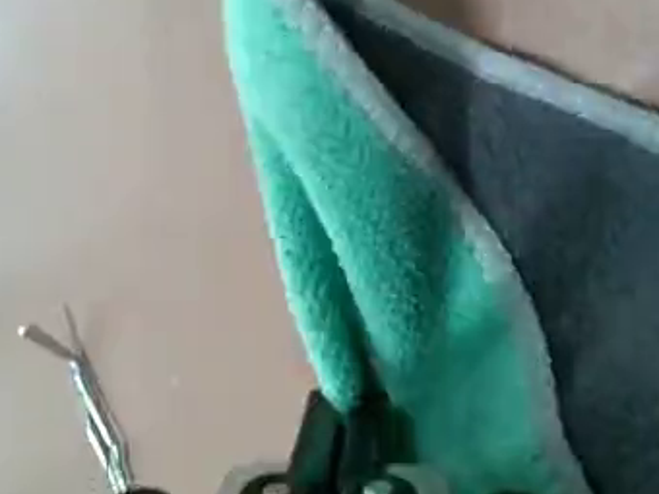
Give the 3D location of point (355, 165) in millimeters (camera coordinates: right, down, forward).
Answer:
(5, -14, 127)

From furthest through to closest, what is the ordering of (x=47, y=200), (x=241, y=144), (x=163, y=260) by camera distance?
(x=47, y=200) → (x=163, y=260) → (x=241, y=144)

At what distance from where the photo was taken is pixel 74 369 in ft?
1.20

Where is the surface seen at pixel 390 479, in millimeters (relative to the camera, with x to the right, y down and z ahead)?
(9, 34, 114)

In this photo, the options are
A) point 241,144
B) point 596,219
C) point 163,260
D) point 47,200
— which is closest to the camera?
point 596,219

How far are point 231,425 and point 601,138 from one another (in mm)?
192

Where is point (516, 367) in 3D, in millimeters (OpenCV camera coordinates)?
(31, 20, 125)

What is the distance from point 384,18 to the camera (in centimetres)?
13.5

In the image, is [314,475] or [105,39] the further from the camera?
[105,39]

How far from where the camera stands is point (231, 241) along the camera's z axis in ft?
0.73

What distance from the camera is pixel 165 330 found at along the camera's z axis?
280mm

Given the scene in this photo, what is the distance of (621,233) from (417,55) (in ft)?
0.15

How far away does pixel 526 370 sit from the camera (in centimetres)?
12.5

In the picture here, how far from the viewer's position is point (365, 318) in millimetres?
134

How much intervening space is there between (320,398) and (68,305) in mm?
229

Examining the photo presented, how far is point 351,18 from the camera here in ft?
0.45

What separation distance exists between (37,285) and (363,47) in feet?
0.91

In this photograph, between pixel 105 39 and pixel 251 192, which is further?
pixel 105 39

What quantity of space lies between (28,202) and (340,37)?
0.25m

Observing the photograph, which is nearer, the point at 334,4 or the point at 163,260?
the point at 334,4

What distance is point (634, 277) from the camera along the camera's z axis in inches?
4.40

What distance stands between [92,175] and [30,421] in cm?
25.6

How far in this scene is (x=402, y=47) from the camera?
0.433 feet
